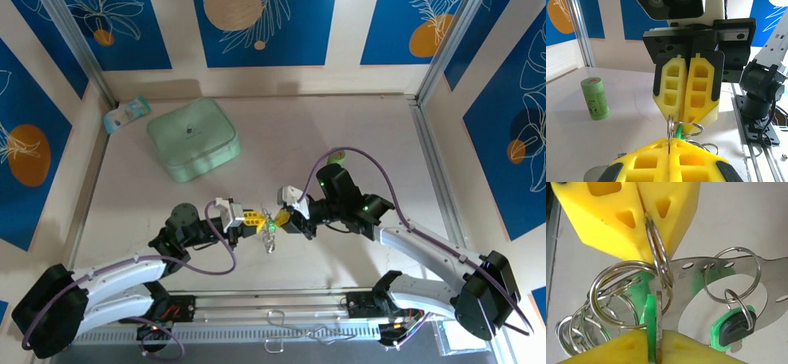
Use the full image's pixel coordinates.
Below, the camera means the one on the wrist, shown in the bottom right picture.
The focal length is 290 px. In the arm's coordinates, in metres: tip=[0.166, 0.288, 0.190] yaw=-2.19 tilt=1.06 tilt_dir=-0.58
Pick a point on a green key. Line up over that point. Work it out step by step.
Green key: at (651, 318)
Spot straight below the gripper: (655, 344)
Offset right in the image ≈ -0.001 m
Offset up in the image ≈ 0.005 m
Image right, in the arm's axes = (cos(yaw), sin(yaw)) = (cos(-2.19), sin(-2.19)) = (-0.580, -0.814)
Image up, in the arm's axes = (-sin(yaw), cos(yaw)) = (0.814, -0.580)
Move = offset right × image right + offset up × image up = -0.001 × (-0.580, -0.814) + 0.005 × (0.814, -0.580) = (0.005, -0.002) m
Target = tip + move = (0.166, 0.288) + (0.005, -0.002) = (0.171, 0.286) m
Length of the move = √(0.005² + (-0.002)²) = 0.005 m
Lined up to begin with (within 0.02 m)? 0.005 < 0.02, so yes
